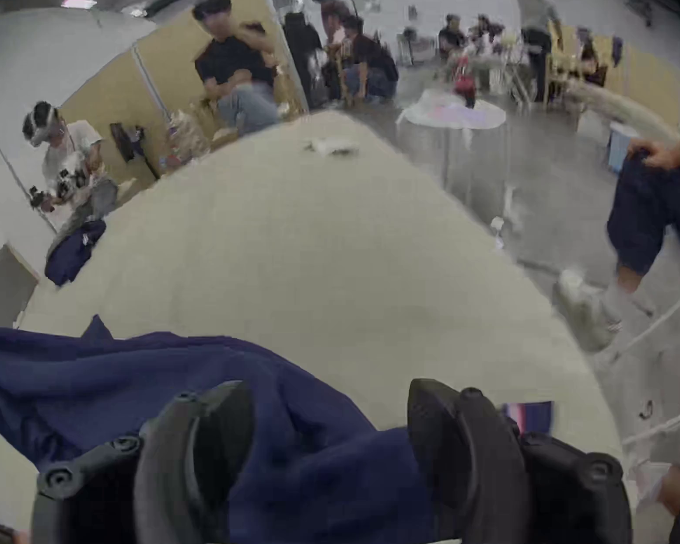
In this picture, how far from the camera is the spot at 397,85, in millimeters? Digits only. 2094
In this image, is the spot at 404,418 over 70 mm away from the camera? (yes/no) Yes.
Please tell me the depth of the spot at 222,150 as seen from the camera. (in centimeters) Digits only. 73
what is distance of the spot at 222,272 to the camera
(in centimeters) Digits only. 29
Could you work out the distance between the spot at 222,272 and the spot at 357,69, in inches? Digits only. 102
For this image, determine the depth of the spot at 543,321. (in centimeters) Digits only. 17
